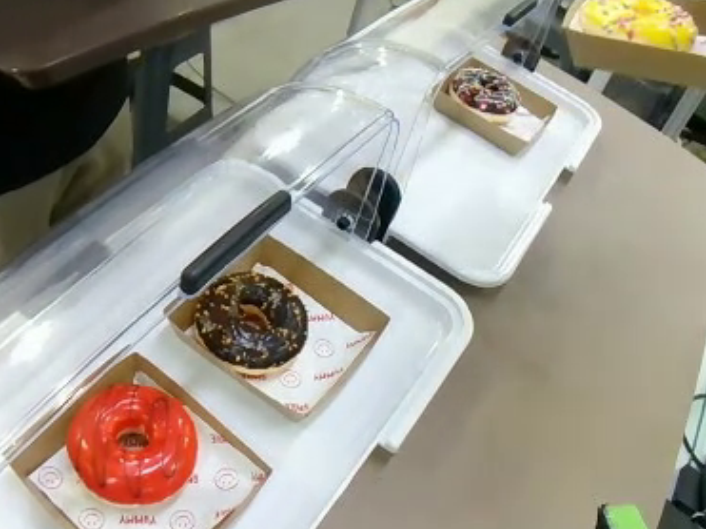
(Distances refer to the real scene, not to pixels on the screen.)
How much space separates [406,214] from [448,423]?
0.274 m

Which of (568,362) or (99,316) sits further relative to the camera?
(568,362)

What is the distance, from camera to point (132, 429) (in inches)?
18.91

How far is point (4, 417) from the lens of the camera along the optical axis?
469mm

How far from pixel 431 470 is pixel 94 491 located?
0.978 feet

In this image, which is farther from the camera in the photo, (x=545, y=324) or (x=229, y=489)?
(x=545, y=324)

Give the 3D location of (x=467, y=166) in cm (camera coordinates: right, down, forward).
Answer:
(15.7, -13.7, 94.2)

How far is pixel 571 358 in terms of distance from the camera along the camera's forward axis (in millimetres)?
782

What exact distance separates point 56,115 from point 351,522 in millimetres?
543

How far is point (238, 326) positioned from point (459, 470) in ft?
0.788

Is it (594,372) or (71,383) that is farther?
(594,372)

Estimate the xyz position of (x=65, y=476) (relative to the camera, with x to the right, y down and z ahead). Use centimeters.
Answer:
(-20.6, 14.8, 44.6)

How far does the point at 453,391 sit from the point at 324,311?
152mm

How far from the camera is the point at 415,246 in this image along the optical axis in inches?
30.72

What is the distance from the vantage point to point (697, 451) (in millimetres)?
932

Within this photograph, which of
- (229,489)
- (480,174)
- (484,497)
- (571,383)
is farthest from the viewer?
(480,174)

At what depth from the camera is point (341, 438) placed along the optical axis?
56.9 cm

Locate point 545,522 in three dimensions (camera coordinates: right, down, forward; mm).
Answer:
(184, 240, 604)

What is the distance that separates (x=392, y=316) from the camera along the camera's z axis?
682mm

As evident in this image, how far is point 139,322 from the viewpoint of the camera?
22.30 inches

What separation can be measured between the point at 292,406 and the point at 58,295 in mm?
220

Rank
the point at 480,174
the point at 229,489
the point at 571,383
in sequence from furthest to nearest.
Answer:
1. the point at 480,174
2. the point at 571,383
3. the point at 229,489

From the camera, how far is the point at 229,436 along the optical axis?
0.517 meters
